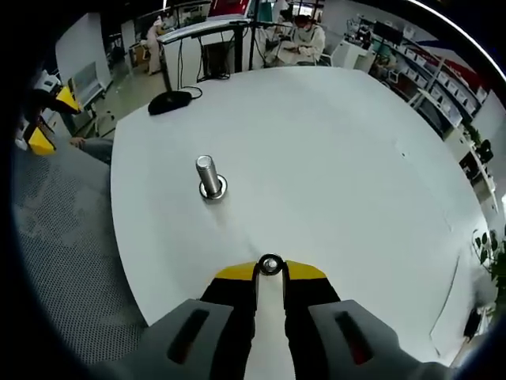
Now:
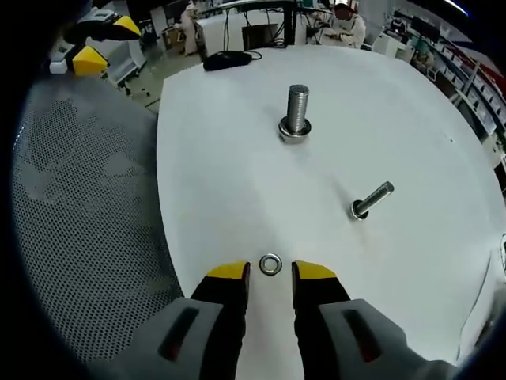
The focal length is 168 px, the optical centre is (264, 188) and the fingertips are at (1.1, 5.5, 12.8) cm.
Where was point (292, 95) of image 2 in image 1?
[199, 168]
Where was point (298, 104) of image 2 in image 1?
[208, 174]
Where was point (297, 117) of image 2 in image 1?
[211, 182]
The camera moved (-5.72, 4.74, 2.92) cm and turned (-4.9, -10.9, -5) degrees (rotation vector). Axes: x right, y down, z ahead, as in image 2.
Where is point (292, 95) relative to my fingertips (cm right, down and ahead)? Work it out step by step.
In image 1: (199, 168)
Lens distortion: too large to triangulate
Depth ≈ 13.5 cm
Right of the camera ≈ 2.5 cm
Down from the camera ≈ -8.5 cm
From the fingertips = (right, down, depth) - fingertips = (2.5, -8.5, 13.5) - (1.1, 5.5, 12.8) = (1.4, -14.0, 0.7) cm
Between the fingers? no
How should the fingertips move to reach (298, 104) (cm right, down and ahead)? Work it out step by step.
In image 1: (208, 174)
Lens distortion: too large to triangulate
Depth ≈ 14.3 cm
Right of the camera ≈ 3.2 cm
Down from the camera ≈ -8.0 cm
From the fingertips = (right, down, depth) - fingertips = (3.2, -8.0, 14.3) - (1.1, 5.5, 12.8) = (2.1, -13.5, 1.5) cm
Between the fingers? no
